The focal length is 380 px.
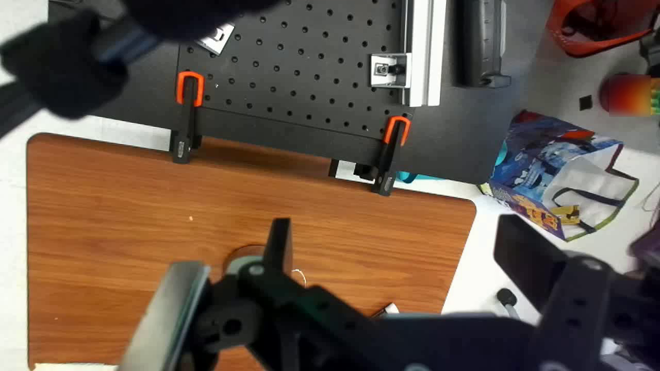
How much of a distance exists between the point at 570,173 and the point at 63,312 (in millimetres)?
1033

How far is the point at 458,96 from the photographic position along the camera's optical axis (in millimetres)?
510

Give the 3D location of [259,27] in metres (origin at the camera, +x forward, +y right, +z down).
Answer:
(0.439, -0.081, -0.185)

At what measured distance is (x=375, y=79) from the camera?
1.558 ft

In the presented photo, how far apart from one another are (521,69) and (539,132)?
67.7 cm

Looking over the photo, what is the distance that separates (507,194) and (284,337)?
108.3cm

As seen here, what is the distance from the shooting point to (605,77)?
1.284m

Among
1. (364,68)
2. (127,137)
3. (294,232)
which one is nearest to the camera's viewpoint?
(364,68)

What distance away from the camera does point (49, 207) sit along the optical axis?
45.8 centimetres

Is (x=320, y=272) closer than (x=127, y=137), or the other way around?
(x=320, y=272)

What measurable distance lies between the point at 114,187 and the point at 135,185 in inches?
0.96

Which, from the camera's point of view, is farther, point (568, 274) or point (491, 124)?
point (491, 124)

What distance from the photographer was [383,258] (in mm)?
565

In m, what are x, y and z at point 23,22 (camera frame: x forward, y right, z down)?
(0.985, -0.793, -0.427)

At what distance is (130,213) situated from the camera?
47.9 cm

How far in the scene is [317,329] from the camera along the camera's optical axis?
0.273ft

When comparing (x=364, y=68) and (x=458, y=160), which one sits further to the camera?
(x=458, y=160)

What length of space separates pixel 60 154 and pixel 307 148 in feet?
0.953

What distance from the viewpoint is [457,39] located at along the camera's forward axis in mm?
483

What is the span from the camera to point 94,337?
52.0 centimetres

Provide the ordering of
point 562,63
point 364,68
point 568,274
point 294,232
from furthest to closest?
1. point 562,63
2. point 294,232
3. point 364,68
4. point 568,274

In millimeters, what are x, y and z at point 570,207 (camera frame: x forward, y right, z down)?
(924, 587, 51)

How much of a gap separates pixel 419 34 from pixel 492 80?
0.355 ft
